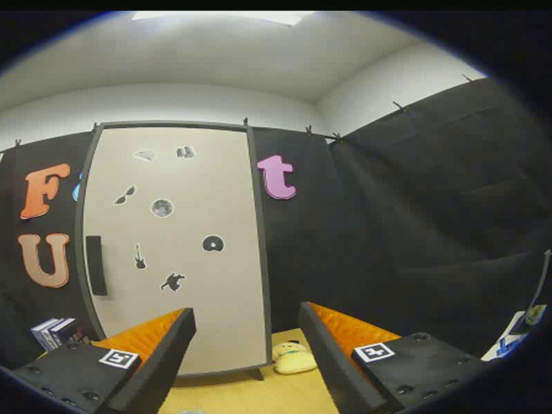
<question>I want the one farther from the camera, the spot at pixel (x=294, y=356) or the spot at pixel (x=326, y=260).</question>
<answer>spot at pixel (x=326, y=260)</answer>
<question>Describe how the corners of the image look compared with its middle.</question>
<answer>The corners are dark and curved off, while the middle is well lit and clear.</answer>
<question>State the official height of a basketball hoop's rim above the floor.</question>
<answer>A regulation basketball rim is 10 feet (about 3.05 metres) above the floor.</answer>
<question>Estimate the depth separation of the spot at pixel (x=332, y=236) relative to the spot at pixel (x=256, y=384). Answer in mm. Leave out the unit.</question>
<answer>748</answer>
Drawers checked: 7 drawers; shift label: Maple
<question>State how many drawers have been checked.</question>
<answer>7 drawers</answer>
<question>If I'm looking through this camera, how far away is the cabinet @ (x=179, y=251) (mm)? Leave out the unit.</question>
<answer>394</answer>
<question>Depth comparison between the plush toy @ (x=293, y=357) and the spot at pixel (x=311, y=139): which is farther?</question>
<answer>spot at pixel (x=311, y=139)</answer>
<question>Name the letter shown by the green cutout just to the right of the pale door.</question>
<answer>The cutout just right of the pale door is pink or purple, not green, and it is a letter t.</answer>
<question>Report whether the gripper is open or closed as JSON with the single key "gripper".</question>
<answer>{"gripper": "open"}</answer>
